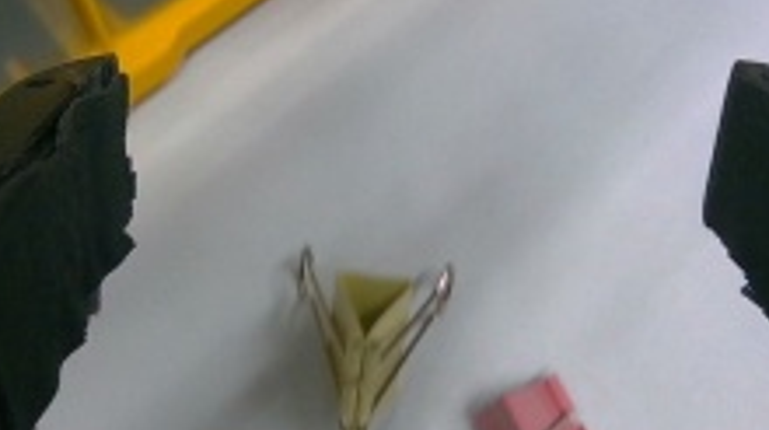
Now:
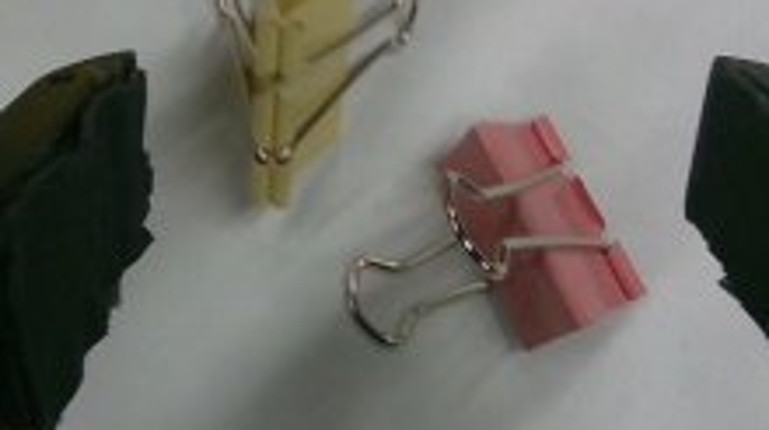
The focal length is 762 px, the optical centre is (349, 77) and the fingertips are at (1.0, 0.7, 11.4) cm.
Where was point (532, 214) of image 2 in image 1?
out of view
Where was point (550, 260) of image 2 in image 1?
out of view
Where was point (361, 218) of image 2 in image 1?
out of view
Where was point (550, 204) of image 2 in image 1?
out of view
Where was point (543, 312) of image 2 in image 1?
out of view
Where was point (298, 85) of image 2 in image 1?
[372, 374]
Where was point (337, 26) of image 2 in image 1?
[399, 325]
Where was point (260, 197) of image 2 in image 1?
out of view
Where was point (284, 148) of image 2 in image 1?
[363, 422]
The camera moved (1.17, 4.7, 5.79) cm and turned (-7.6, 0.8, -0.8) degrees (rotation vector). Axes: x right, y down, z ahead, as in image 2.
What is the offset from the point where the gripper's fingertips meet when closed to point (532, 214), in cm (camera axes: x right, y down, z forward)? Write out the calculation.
Same point in image 1: out of view, so can't triangulate
Estimated depth ≈ 14.6 cm
Right of the camera = (x - centre x) * depth / focal length = (532 - 349) * 14.6 / 762 = 3.5 cm
Down from the camera = (y - centre y) * depth / focal length = (214 - 77) * 14.6 / 762 = 2.6 cm
Offset = (right, down, depth) - fingertips = (3.5, 2.6, 14.6) - (1.0, 0.7, 11.4) = (2.5, 1.9, 3.2) cm
Is that point where the fingertips would close? no
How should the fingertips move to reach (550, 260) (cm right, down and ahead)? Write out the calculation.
Same point in image 1: out of view, so can't triangulate
Estimated depth ≈ 14.2 cm
Right of the camera = (x - centre x) * depth / focal length = (550 - 349) * 14.2 / 762 = 3.7 cm
Down from the camera = (y - centre y) * depth / focal length = (260 - 77) * 14.2 / 762 = 3.4 cm
Offset = (right, down, depth) - fingertips = (3.7, 3.4, 14.2) - (1.0, 0.7, 11.4) = (2.7, 2.7, 2.8) cm
Is that point where the fingertips would close? no
